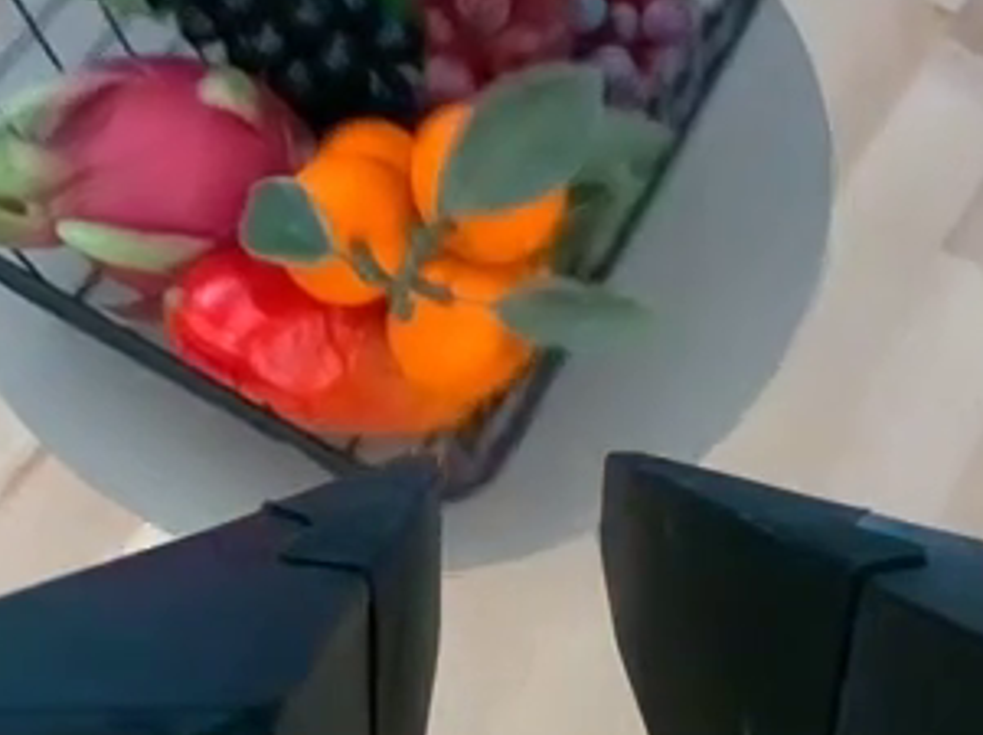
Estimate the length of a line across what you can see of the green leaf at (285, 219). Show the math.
Physical size ≈ 2.2 cm
Endpoints: (285, 178), (285, 262)
Size in pixels = 262 - 178 = 84 px
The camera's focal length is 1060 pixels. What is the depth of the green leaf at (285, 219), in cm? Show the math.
Distance = focal length * physical size / size in pixels = 1060 * 2.2 / 84 = 27.8 cm
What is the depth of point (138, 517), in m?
0.38
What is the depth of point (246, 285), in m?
0.31
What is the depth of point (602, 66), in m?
0.39
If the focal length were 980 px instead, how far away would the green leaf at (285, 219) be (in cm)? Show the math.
Distance = focal length * physical size / size in pixels = 980 * 2.2 / 84 = 25.7 cm
